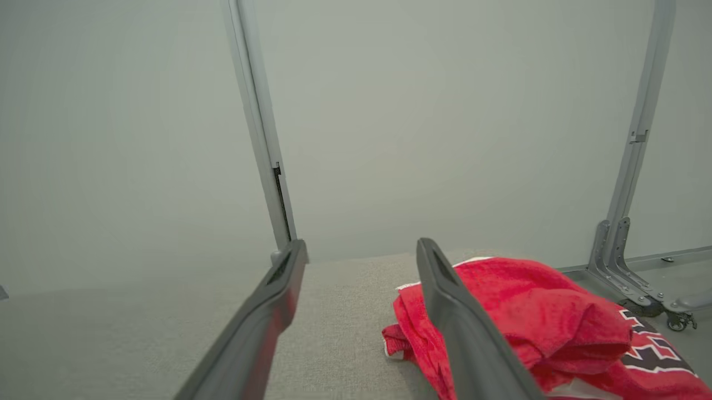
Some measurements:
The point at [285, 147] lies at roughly 0.714 m from the camera.
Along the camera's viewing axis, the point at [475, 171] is 0.758 m out.
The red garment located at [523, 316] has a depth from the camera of 0.206 m.
